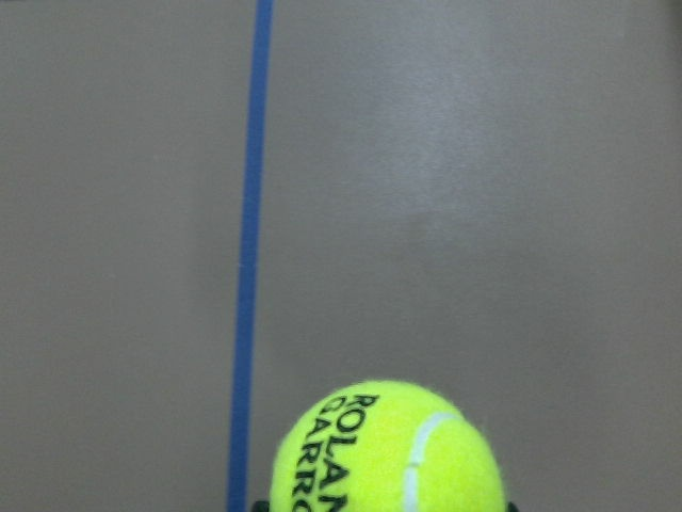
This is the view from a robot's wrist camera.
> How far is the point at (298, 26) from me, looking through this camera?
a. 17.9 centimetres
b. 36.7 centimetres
b. 36.7 centimetres
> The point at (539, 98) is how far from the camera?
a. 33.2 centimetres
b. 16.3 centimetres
a. 33.2 centimetres
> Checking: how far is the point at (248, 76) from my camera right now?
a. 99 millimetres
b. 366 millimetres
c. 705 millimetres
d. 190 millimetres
b. 366 millimetres
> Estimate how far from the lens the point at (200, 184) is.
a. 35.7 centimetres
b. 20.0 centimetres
a. 35.7 centimetres
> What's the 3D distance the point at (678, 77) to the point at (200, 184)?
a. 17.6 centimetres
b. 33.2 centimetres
b. 33.2 centimetres
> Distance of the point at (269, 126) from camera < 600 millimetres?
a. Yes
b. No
a. Yes
